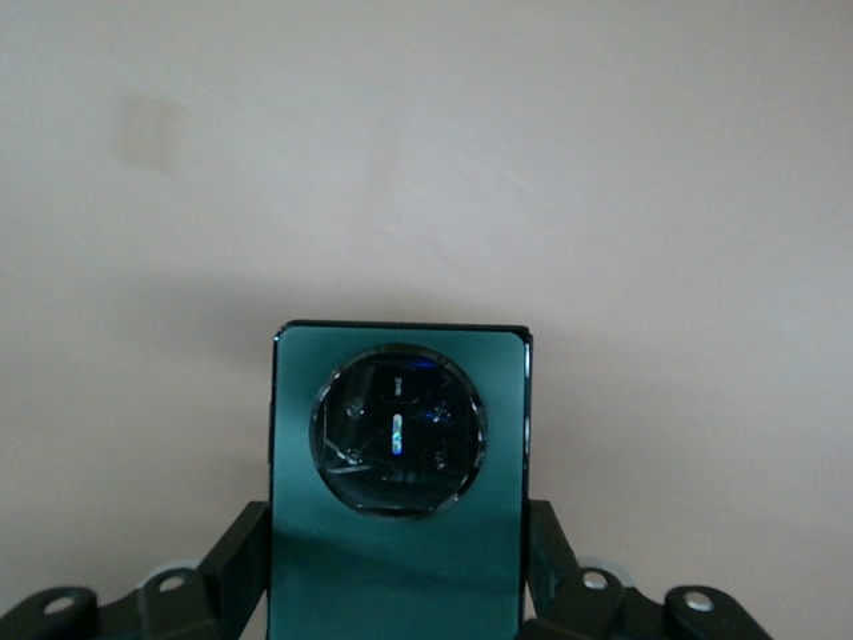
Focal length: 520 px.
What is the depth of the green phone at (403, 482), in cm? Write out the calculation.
Real size: about 6.8 cm
Edges: (271, 480), (526, 485)
Size in the image = sqrt((526 - 271)^2 + (485 - 480)^2) = 255 px
Depth = focal length * real size / size in the image = 520 * 6.8 / 255 = 13.9 cm
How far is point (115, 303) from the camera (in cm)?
22.1
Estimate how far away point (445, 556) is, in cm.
13.6
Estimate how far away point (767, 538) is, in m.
0.24
